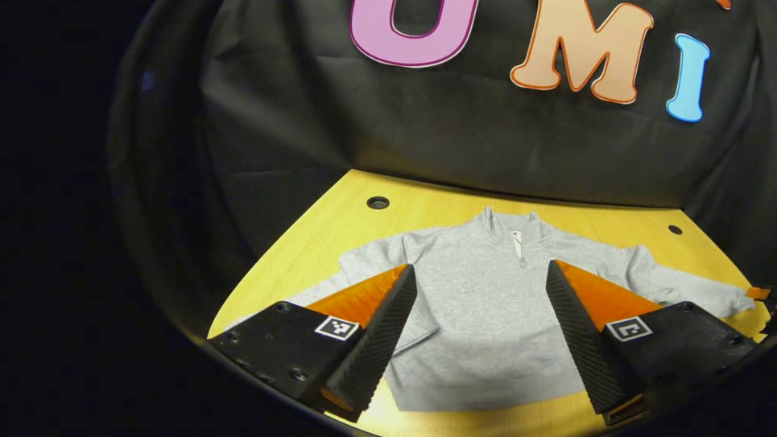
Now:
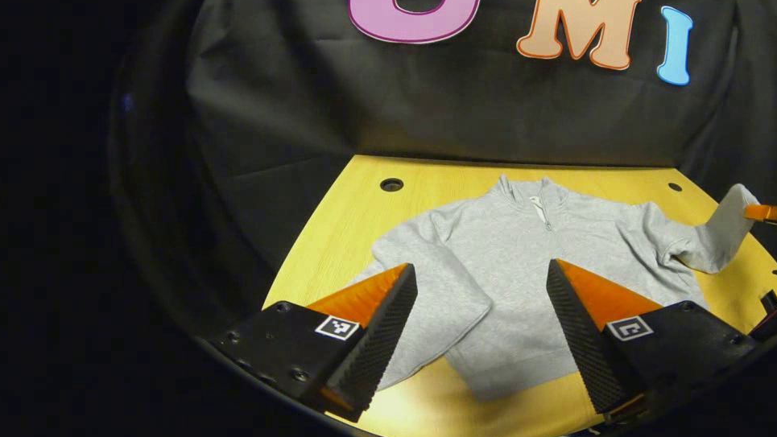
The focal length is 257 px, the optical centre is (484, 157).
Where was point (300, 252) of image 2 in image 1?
[278, 253]
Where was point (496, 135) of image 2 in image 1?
[487, 164]
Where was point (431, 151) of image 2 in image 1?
[422, 174]
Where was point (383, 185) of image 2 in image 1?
[370, 202]
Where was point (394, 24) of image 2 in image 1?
[390, 46]
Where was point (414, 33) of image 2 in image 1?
[408, 57]
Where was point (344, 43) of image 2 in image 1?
[344, 62]
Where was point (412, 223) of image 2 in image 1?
[384, 242]
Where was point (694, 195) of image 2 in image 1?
[694, 240]
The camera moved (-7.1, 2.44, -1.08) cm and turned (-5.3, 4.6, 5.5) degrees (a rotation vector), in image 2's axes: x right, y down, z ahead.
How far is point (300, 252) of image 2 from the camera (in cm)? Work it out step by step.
In image 1: (278, 253)
Lens distortion: too large to triangulate
Depth ≈ 31.3 cm
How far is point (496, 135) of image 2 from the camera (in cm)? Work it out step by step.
In image 1: (487, 164)
Lens distortion: small
Corrected for the turn = (487, 164) rotated by (5.3, -4.6, -5.5) degrees = (466, 141)
Disparity in x = 466 - 496 = -30 px
Pixels from centre = 466 - 484 = -18 px
Depth = (focal length × move right - pixels from centre × move ahead) / disparity = (257 × (-7.1) - (-18) × (-1.08)) / (-30) = (-1824.7 - 19.44) / (-30) = -1844.14 / (-30) = 61.5 cm
